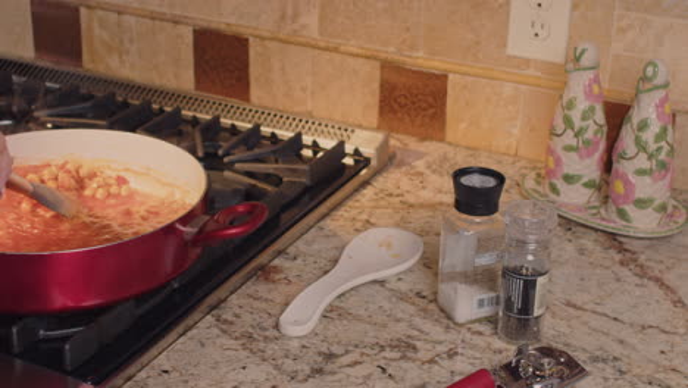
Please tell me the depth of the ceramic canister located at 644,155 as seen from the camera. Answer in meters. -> Somewhere near 1.52 m.
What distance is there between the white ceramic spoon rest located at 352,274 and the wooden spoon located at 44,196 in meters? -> Somewhere around 0.32 m.
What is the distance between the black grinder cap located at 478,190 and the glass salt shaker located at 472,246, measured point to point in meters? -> My estimate is 0.07 m.
